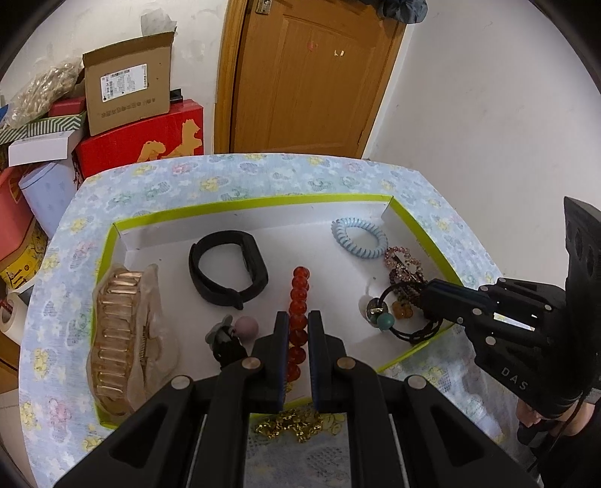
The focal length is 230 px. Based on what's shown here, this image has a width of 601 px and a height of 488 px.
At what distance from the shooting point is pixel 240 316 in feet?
0.50

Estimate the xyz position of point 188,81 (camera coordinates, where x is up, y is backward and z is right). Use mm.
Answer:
(592, -540, -365)

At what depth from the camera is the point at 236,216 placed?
0.618 feet

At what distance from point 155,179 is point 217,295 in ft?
0.65

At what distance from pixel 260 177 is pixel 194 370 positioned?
22.5 centimetres

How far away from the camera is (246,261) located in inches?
6.55

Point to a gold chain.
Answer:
[289, 424]

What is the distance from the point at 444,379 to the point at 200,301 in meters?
0.20

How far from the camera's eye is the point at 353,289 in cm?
18.4

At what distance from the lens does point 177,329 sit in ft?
0.44

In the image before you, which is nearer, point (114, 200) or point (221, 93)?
point (114, 200)

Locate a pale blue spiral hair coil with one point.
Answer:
(358, 238)

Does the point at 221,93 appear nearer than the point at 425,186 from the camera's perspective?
No

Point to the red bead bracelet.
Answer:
[298,300]

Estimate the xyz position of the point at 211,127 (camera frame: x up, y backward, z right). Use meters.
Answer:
(0.495, -0.733, -0.324)

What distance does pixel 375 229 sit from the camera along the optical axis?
23.1cm

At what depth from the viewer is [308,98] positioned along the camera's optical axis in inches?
32.41

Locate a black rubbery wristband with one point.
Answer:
(227, 270)

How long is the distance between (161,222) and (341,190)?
0.698 feet

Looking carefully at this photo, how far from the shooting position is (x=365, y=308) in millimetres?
174

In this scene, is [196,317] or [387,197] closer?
[196,317]
